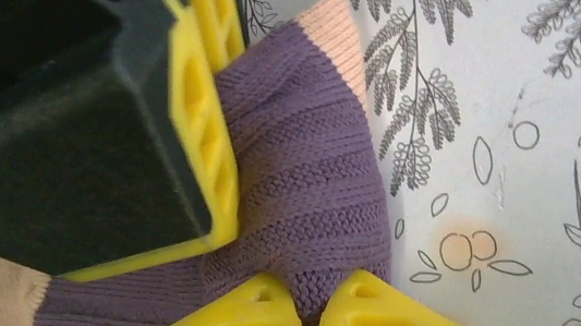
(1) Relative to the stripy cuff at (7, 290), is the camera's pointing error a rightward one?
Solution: yes
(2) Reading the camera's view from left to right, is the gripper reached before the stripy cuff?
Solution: no
